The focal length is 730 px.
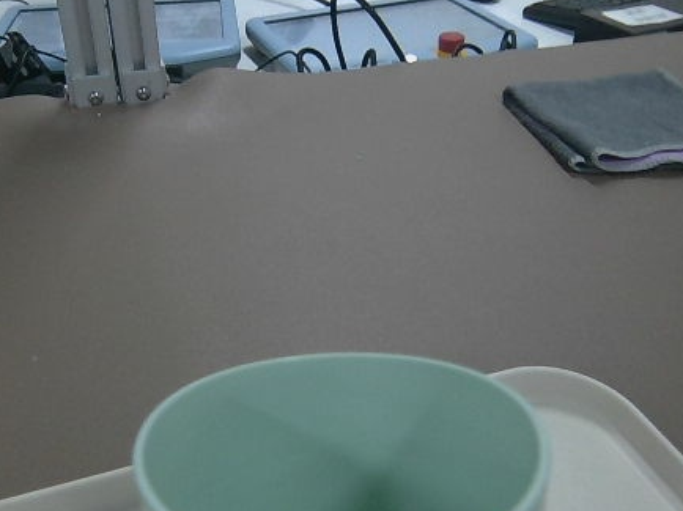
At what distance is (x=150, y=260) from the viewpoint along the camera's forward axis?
36.4cm

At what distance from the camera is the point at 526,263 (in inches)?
14.74

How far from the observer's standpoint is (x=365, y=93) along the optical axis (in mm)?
549

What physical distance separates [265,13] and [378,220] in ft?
2.215

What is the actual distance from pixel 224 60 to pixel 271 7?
0.231 meters

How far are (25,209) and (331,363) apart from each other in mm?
293

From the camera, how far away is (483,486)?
0.166m

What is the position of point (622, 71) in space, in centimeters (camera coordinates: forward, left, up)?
(59.6, -22.0, 14.4)

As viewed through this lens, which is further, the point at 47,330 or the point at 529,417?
the point at 47,330

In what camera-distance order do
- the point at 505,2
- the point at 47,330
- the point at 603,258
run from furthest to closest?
the point at 505,2 > the point at 603,258 > the point at 47,330

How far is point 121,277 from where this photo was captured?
0.352 m

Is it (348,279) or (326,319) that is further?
(348,279)

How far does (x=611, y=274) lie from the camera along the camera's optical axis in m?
0.370

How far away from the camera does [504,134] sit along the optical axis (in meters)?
0.498

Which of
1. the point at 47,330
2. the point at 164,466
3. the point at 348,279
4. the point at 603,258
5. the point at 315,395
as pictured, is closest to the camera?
the point at 164,466

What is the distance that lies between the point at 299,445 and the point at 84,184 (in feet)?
1.000

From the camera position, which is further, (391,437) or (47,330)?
(47,330)

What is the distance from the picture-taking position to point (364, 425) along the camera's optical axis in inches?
6.67

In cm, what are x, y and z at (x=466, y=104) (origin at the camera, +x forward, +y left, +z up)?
(53.5, -8.9, 10.8)

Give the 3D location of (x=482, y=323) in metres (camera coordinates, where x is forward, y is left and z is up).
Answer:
(0.334, -0.063, -0.031)

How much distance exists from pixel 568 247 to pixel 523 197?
0.172 feet

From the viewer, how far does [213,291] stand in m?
0.345

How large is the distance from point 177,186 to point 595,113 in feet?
0.914
